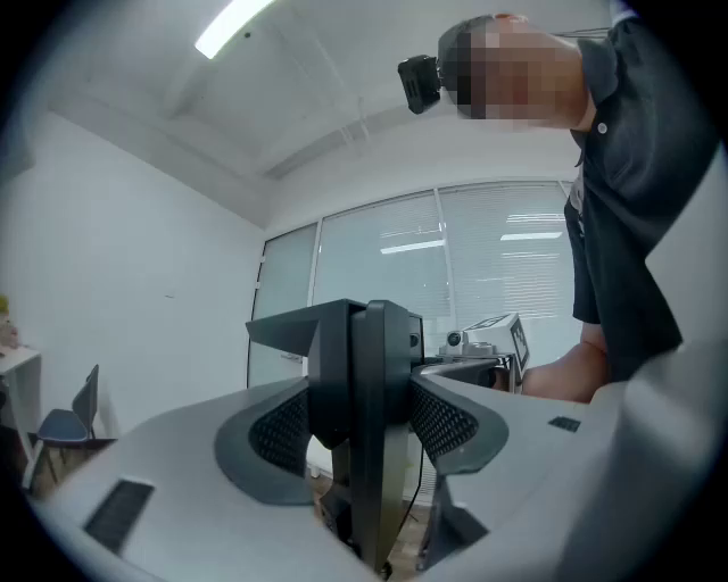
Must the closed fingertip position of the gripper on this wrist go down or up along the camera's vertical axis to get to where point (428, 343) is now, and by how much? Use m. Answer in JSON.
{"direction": "down", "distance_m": 0.274}

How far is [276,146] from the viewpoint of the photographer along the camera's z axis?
1.742 metres

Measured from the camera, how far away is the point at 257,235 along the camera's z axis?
6.644 ft

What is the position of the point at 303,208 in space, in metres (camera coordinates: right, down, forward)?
(-0.736, -1.002, 1.885)

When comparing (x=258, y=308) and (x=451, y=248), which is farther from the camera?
(x=258, y=308)

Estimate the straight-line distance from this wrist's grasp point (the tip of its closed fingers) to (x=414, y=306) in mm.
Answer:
1050

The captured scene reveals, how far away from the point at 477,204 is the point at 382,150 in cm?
124.1

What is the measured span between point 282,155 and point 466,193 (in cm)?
234.7

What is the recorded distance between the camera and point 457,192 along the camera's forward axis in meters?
1.139

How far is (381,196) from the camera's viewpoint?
1425 millimetres

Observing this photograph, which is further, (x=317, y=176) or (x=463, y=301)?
(x=317, y=176)

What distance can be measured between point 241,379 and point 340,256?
5.937 feet

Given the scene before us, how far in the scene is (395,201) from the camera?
137.1 centimetres

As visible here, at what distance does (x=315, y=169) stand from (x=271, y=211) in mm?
896

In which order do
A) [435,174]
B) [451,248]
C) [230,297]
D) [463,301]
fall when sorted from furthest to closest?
[230,297], [435,174], [451,248], [463,301]

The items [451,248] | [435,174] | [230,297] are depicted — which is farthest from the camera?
[230,297]

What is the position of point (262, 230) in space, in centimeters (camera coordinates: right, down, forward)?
(-140.6, -84.9, 209.0)

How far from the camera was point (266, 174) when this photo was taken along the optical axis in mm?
2243

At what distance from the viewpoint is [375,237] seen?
4.482 feet

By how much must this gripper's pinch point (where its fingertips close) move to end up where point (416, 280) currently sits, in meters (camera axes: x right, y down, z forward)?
(0.351, -0.131, 1.032)

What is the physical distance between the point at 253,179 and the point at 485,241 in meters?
3.016

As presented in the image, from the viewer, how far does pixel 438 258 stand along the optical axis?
1.106 m

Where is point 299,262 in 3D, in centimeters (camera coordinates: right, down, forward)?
(-66.3, -30.5, 168.7)

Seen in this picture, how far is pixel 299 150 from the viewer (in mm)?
1995

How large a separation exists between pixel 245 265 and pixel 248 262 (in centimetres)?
6.6

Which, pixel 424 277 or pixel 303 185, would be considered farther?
pixel 303 185

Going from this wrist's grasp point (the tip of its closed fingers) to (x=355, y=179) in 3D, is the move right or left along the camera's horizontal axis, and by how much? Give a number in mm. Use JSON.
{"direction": "left", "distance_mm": 102}
